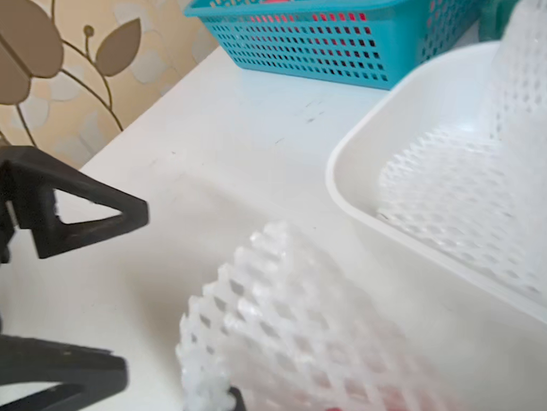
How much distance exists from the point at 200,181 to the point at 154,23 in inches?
15.37

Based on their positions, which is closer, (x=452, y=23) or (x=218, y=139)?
(x=452, y=23)

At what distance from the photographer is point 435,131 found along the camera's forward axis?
0.30m

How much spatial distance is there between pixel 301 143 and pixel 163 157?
19.5 cm

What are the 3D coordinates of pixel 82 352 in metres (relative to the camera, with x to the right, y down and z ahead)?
(-0.076, 0.055, 0.131)

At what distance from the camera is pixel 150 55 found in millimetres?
644

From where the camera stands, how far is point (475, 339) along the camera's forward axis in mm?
216

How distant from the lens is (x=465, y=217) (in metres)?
0.24

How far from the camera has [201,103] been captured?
1.725ft

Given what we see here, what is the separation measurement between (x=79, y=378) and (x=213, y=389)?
0.253 ft

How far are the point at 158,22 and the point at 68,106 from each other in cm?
21.9

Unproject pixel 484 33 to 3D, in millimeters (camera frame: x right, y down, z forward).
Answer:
(177, -139, 352)

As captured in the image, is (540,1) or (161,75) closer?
(540,1)

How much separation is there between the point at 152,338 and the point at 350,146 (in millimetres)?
208

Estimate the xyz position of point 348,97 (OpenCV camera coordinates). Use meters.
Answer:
(0.074, -0.107, 0.404)

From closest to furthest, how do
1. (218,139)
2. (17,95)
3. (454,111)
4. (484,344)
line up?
(484,344) < (454,111) < (218,139) < (17,95)

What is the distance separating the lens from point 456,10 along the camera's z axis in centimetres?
35.5

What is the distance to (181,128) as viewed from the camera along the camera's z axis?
497 millimetres

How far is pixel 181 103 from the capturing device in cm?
55.3

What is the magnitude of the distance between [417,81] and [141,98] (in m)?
0.54

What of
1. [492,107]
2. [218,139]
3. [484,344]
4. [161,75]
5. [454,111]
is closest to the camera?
[484,344]

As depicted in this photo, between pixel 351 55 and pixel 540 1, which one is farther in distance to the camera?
pixel 351 55

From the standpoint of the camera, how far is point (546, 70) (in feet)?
0.76
